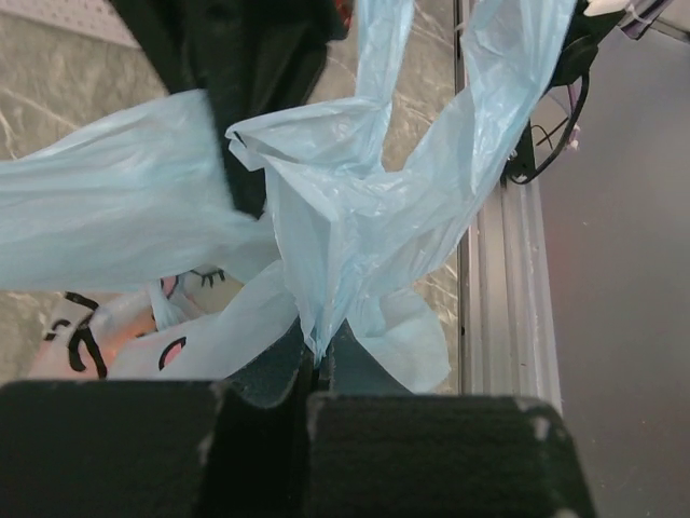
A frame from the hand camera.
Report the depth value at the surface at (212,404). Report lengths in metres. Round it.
Approximately 0.04 metres.
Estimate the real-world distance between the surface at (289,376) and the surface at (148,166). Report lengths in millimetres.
It comes to 98 millimetres.
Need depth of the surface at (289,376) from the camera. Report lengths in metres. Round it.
It's 0.09 metres away.
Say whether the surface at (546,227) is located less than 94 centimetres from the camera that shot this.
yes
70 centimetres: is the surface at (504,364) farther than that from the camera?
no
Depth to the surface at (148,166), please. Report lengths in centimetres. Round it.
Depth: 14 centimetres.
